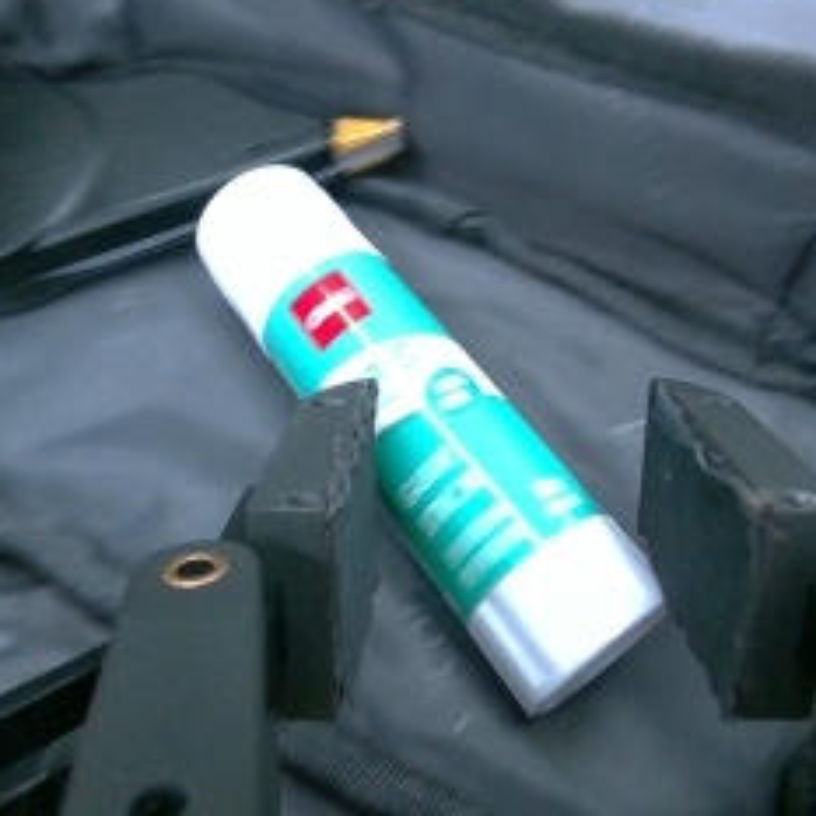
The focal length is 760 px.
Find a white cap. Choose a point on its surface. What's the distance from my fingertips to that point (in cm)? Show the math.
Where the fingertips would meet: pixel (510, 439), depth ≈ 11.2 cm
White cap: pixel (274, 225), depth ≈ 12.6 cm
Forward = object depth − fingertip depth = 12.6 − 11.2 = 1.4 cm
Right of the fingertips ≈ -3.8 cm
Down from the fingertips ≈ -3.5 cm
Straight-line distance = √(forward² + right² + down²) = √(1.4² + (-3.8)² + (-3.5)²) = 5.4 cm
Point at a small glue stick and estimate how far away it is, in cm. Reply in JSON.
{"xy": [530, 562], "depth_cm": 9.4}
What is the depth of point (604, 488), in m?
0.12
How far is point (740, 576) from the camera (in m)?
0.07
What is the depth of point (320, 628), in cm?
6.8
